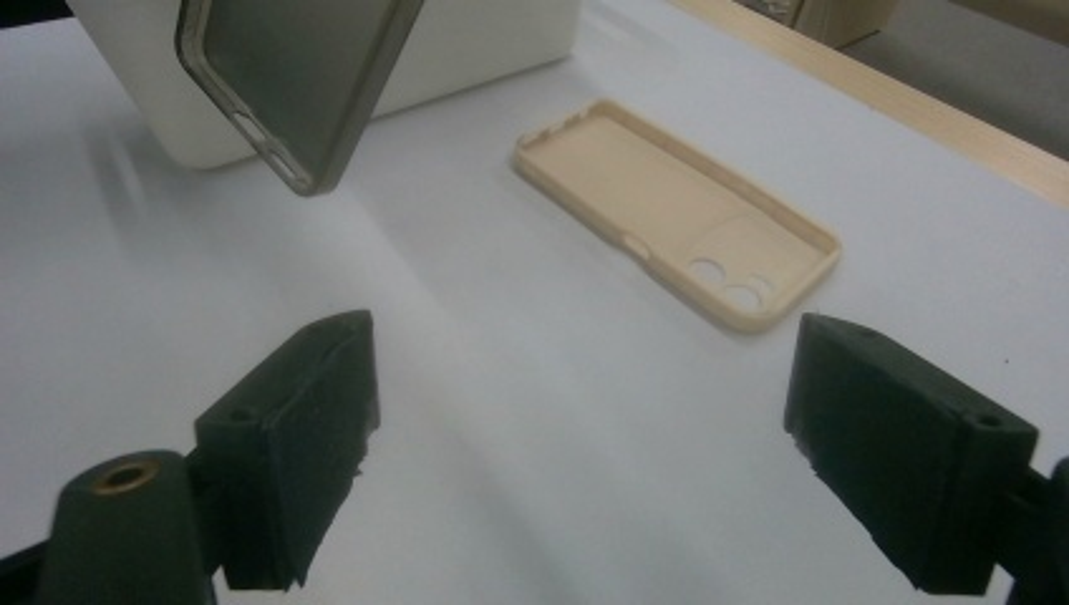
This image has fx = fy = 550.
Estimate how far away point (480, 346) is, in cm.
23.1
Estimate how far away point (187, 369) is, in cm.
21.9
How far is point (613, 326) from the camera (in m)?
0.240
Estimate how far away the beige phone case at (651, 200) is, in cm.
30.2
